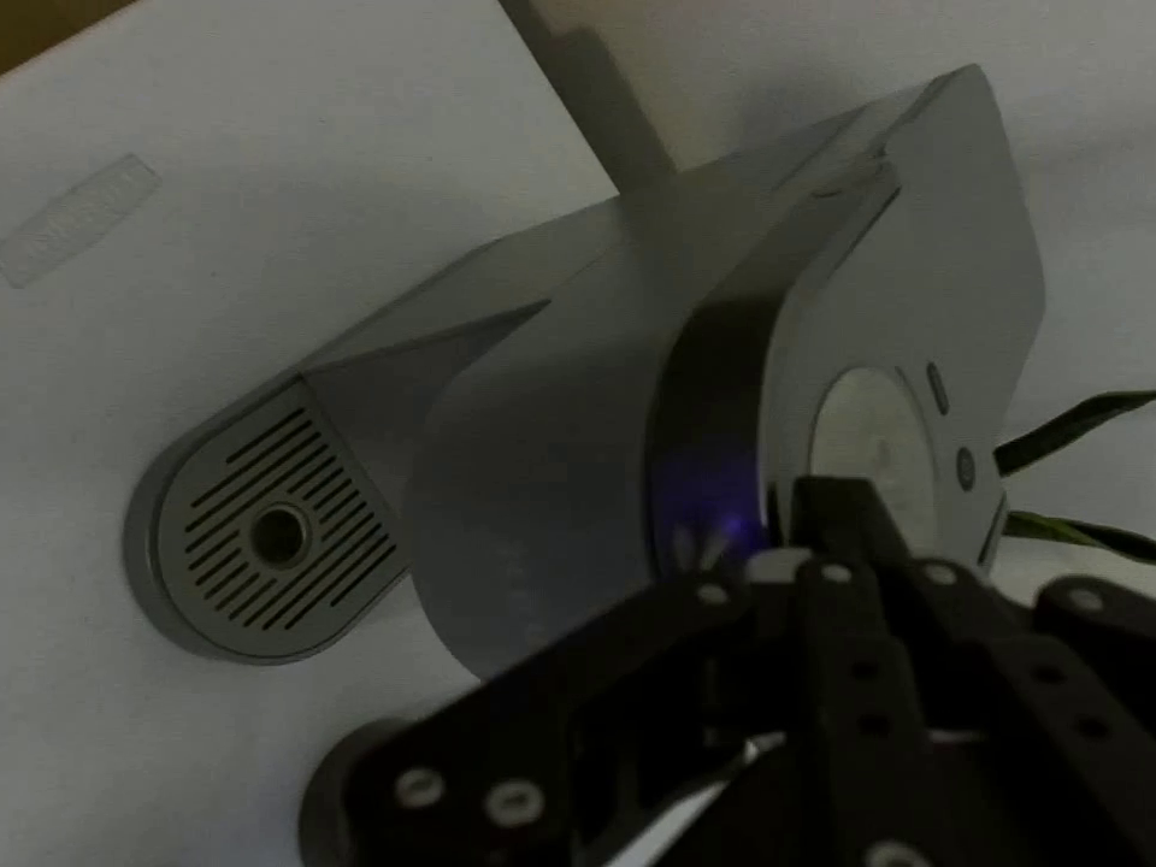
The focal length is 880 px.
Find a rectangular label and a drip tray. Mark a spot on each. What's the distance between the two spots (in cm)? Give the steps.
Rectangular label: pixel (75, 222), depth ~ 35.4 cm
Drip tray: pixel (239, 529), depth ~ 37.3 cm
Offset across the image ~ 13.7 cm
Depth offset = 37.3 - 35.4 = 1.9 cm
Straight-line distance = sqrt(offset across the image**2 + depth offset**2) = sqrt(13.7**2 + 1.9**2) = 13.8 cm
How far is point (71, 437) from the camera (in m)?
0.34
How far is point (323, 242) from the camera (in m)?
0.44
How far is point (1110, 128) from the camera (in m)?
0.64
